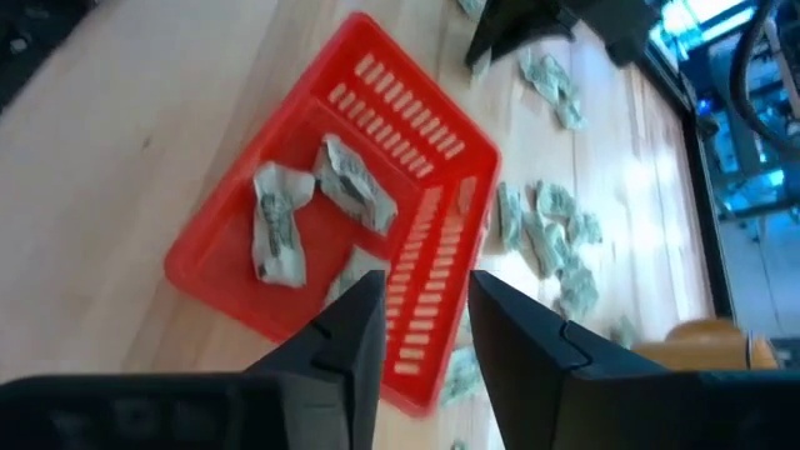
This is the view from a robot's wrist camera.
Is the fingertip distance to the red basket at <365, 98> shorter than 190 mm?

Yes.

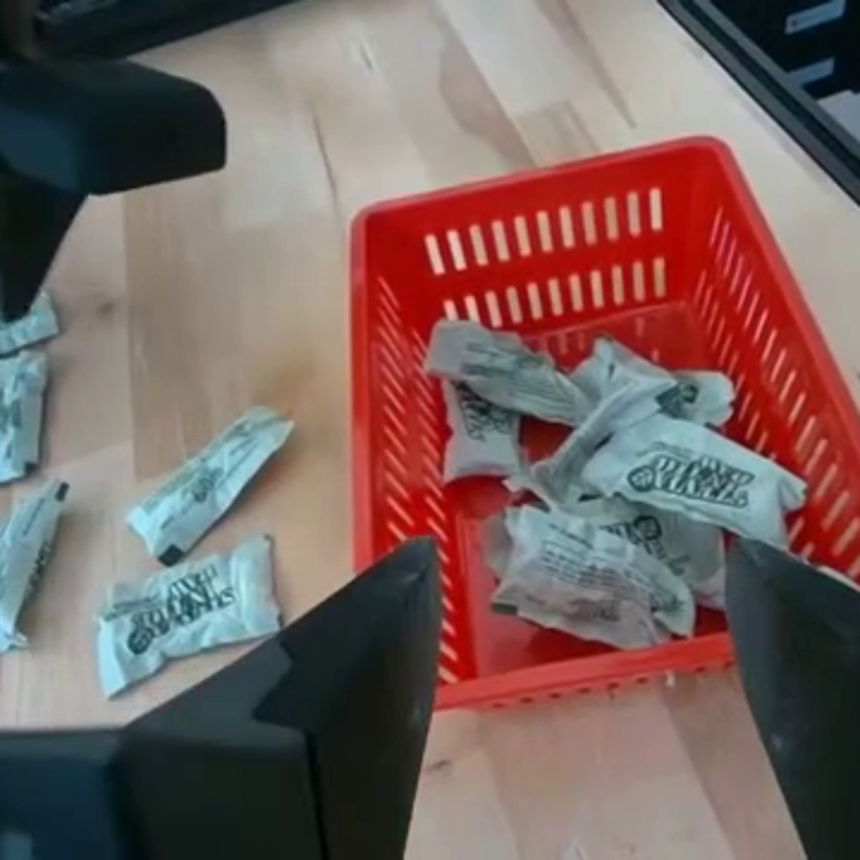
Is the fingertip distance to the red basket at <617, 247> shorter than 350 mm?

Yes.

